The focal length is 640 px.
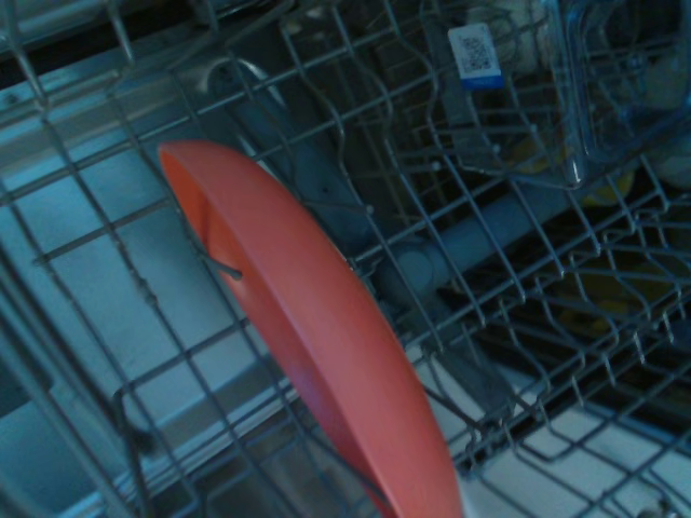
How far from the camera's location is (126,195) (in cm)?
39.0

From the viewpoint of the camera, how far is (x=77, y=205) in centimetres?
38.5

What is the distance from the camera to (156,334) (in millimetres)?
410

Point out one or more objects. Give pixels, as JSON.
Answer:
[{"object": "clear plastic container", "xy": [540, 98]}, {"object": "plate", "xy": [323, 345]}]

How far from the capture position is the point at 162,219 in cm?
40.0

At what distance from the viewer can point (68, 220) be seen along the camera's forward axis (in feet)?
1.258

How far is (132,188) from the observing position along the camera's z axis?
390mm

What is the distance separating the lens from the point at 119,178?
387 millimetres

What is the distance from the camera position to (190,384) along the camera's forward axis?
42.4 centimetres
